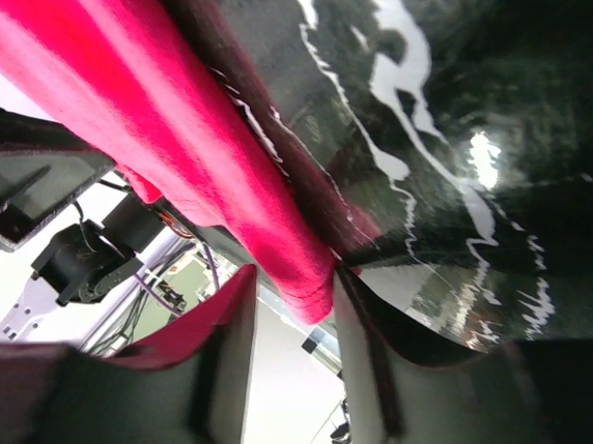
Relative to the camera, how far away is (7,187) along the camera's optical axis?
0.782ft

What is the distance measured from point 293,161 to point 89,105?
6.1 centimetres

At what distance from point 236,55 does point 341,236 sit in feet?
0.207

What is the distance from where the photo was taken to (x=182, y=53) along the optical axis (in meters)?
0.081

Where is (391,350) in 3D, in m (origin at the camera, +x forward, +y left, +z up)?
(0.070, -0.016, -0.022)

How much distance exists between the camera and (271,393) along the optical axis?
2375mm

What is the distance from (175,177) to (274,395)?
2.480 m

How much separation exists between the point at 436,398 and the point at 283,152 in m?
0.066

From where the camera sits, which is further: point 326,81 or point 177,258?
point 177,258

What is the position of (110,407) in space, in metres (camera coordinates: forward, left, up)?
(0.040, 0.018, -0.018)

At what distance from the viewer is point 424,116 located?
2.06 inches

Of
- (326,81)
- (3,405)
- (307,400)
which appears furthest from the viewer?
(307,400)

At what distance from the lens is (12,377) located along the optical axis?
1.29 inches

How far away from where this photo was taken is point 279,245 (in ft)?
0.410

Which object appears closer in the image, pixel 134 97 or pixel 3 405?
pixel 3 405

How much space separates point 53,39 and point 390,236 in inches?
3.49

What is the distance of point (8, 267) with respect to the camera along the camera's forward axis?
0.713 meters

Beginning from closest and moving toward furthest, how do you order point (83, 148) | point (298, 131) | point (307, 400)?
1. point (298, 131)
2. point (83, 148)
3. point (307, 400)

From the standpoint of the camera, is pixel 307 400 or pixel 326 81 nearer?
pixel 326 81

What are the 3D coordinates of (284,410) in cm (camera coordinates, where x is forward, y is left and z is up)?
(238.5, 7.0, -110.9)

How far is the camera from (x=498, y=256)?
68 millimetres

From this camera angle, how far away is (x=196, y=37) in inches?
3.10

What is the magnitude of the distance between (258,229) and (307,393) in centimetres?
251.5
